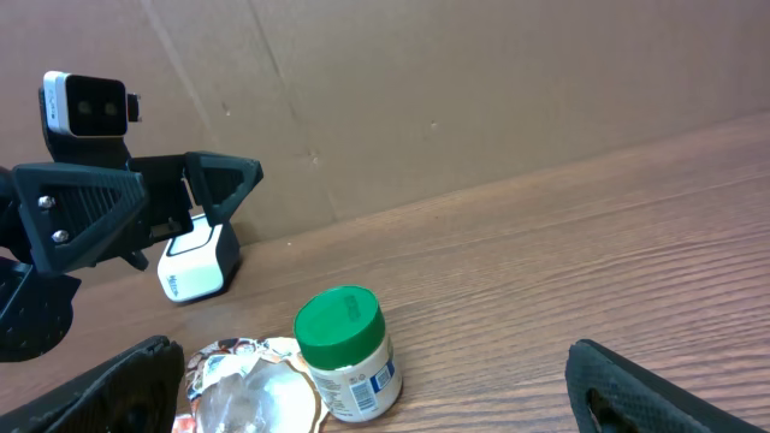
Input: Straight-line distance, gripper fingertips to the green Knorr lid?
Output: 19.6 cm
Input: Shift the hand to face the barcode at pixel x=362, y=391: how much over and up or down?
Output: 1.4 cm to the left, then 16.1 cm down
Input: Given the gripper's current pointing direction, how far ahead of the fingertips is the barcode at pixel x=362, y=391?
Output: 13.1 cm
